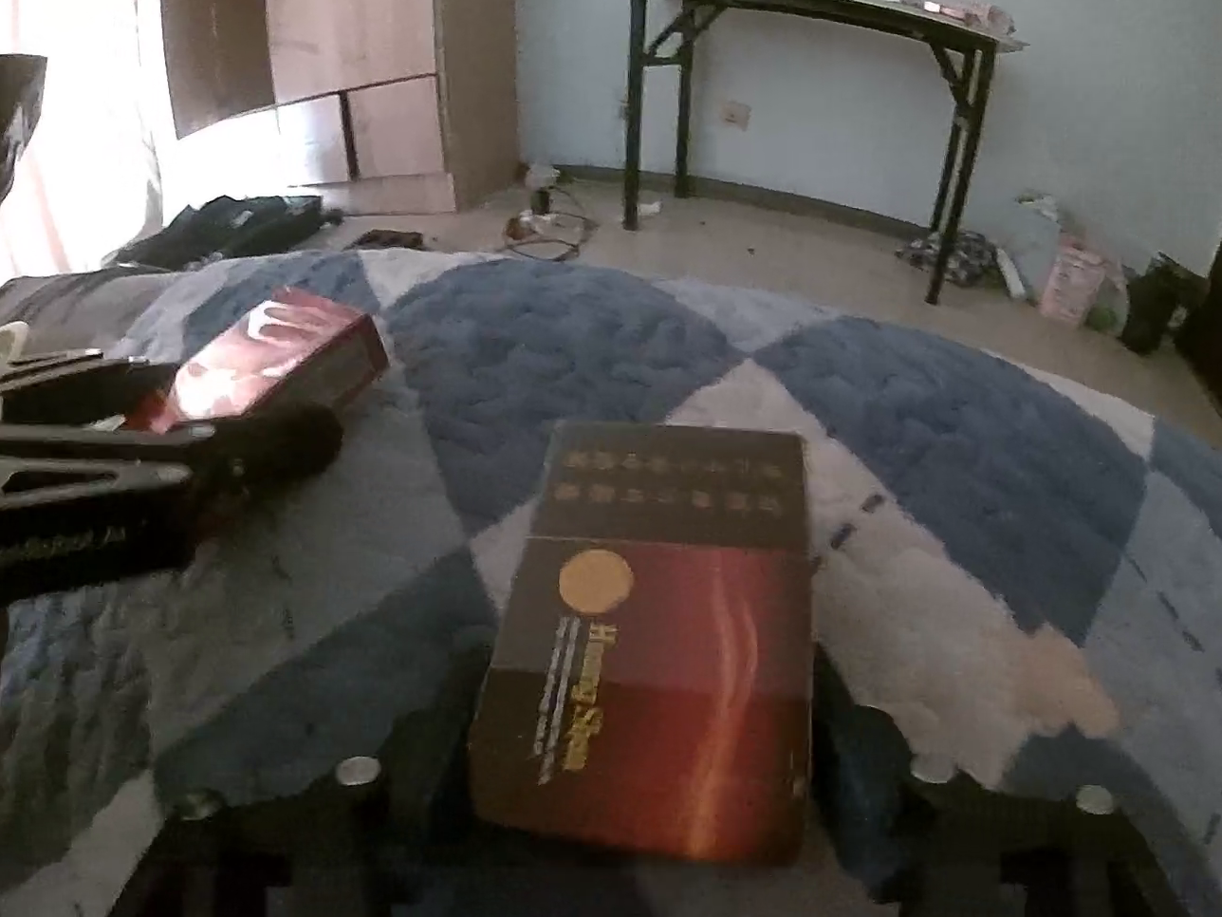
Q1. To reach the red box located at (276, 362), does the dark brown-and-red box located at (656, 656) need to go left or right, judging by the image?
A1. Left.

Q2. camera-relative depth of the dark brown-and-red box located at (656, 656) versus the red box located at (276, 362): farther or closer?
A2. Closer.

Q3. As the frame is displayed, does the red box located at (276, 362) sit down or up from the dark brown-and-red box located at (656, 656)?
A3. Up.

Q4. In terms of width, is the dark brown-and-red box located at (656, 656) smaller than 3 cm? (Y/N)
A4. N.

